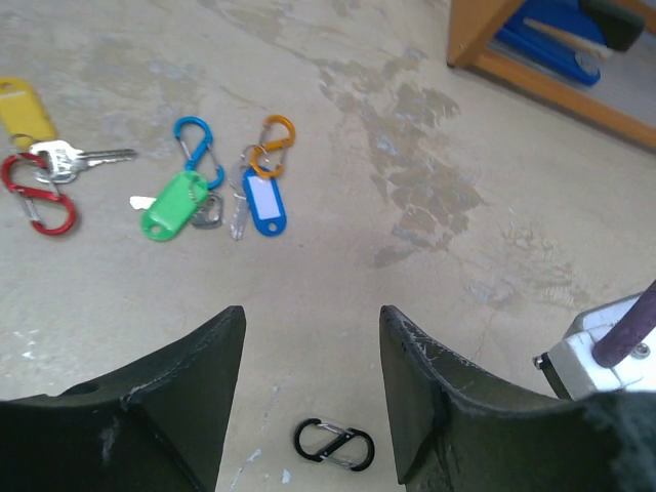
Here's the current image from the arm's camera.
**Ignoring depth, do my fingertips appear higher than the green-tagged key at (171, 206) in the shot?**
Nope

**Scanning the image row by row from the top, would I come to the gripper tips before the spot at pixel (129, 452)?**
Yep

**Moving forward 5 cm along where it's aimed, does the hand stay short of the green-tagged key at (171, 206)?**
Yep

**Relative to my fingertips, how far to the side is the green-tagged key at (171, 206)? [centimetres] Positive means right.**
-8.7

